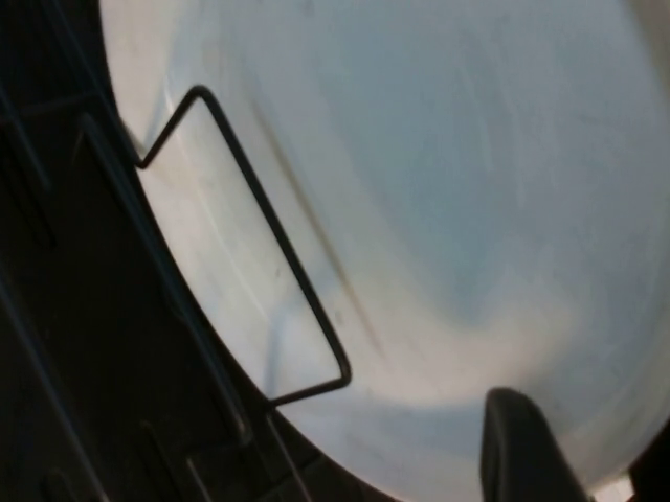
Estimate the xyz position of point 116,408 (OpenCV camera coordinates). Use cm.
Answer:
(-8.2, 5.9, 25.0)

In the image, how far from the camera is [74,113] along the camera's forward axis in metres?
0.265

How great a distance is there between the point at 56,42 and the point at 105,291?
0.107m

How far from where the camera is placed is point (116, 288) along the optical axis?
10.21 inches

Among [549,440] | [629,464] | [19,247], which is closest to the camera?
[549,440]

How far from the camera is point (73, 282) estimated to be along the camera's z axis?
25.2cm

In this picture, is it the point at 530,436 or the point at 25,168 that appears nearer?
the point at 530,436

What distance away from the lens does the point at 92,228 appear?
0.260 metres

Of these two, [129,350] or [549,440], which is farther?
[129,350]

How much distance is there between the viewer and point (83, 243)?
10.11 inches

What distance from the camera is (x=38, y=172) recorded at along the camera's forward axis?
254 mm

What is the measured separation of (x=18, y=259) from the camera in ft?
0.805

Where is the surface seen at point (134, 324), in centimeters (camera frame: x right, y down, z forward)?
(-7.9, 2.7, 26.0)

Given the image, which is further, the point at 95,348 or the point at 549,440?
the point at 95,348

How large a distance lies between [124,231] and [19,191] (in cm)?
4.2

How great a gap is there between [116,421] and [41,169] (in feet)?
0.344

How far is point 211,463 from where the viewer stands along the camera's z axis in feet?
0.862

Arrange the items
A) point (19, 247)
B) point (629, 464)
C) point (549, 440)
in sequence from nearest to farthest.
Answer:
point (549, 440)
point (629, 464)
point (19, 247)

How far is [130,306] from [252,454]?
0.081 m

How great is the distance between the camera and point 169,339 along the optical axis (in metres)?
0.265

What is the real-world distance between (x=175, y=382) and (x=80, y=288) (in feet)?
0.177

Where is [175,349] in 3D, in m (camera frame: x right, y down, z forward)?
(-0.063, 0.038, 0.265)
